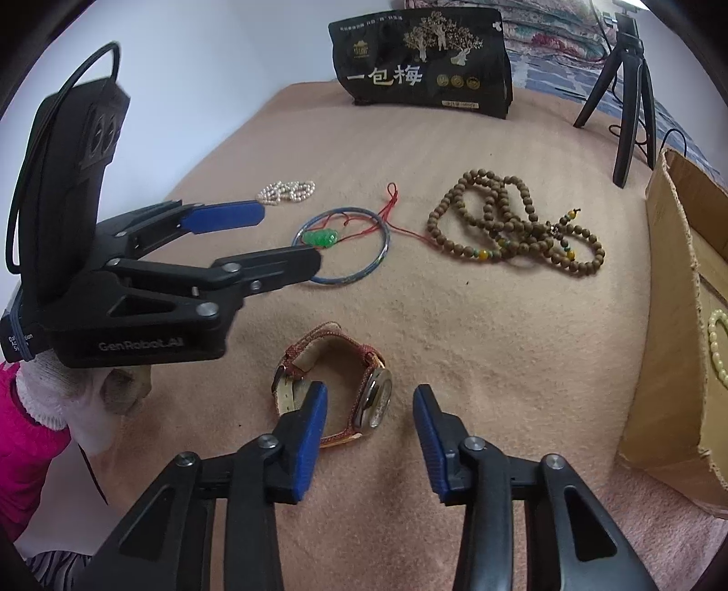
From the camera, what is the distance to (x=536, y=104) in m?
0.255

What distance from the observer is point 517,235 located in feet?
0.506

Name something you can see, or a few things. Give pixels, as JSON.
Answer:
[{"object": "pale bead bracelet", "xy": [718, 344]}, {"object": "wristwatch", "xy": [352, 391]}, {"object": "cardboard box", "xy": [681, 291]}]

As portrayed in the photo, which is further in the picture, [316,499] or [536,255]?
[536,255]

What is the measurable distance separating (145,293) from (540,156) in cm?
31.0

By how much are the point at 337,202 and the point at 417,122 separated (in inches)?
6.35

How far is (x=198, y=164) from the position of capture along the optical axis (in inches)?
15.14

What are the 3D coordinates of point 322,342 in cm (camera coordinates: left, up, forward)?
(2.2, -1.4, 14.3)

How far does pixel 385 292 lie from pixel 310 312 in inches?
1.85

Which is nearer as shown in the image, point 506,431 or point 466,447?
point 466,447

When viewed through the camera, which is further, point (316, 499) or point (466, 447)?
point (316, 499)

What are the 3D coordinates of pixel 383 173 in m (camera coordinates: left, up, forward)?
(-0.016, 0.125, 0.223)

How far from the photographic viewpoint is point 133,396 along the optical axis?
114 mm

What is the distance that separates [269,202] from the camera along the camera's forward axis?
244 millimetres

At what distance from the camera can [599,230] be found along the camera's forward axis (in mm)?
147

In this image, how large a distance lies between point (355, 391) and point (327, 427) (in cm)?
2.4

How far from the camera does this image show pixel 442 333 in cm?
14.4

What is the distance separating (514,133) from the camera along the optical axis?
0.734ft
